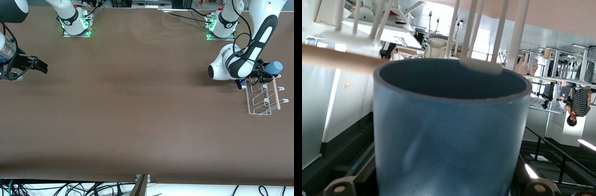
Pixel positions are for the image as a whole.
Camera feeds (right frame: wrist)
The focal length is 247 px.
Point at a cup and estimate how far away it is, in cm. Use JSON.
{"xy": [449, 138], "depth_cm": 9.1}
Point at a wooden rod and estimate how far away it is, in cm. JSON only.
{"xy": [316, 55], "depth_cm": 15.3}
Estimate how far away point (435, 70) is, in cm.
14.0
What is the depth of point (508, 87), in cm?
12.9
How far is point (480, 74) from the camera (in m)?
0.139
